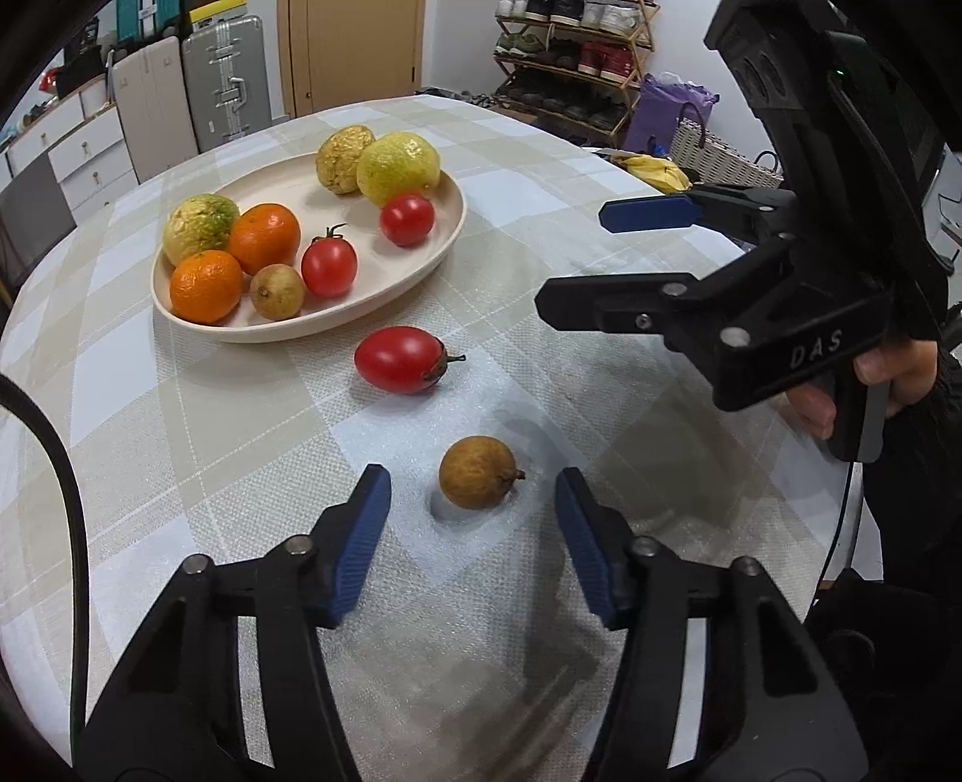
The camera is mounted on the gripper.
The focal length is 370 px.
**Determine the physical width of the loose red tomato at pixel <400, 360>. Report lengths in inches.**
around 1.3in

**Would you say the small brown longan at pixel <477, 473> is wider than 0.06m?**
no

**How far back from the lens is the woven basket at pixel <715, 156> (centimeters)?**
around 66.6cm

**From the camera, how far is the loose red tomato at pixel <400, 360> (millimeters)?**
around 131mm

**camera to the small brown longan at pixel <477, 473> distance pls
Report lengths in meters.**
around 0.111m

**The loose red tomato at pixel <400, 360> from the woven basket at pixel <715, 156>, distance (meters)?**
around 1.008m

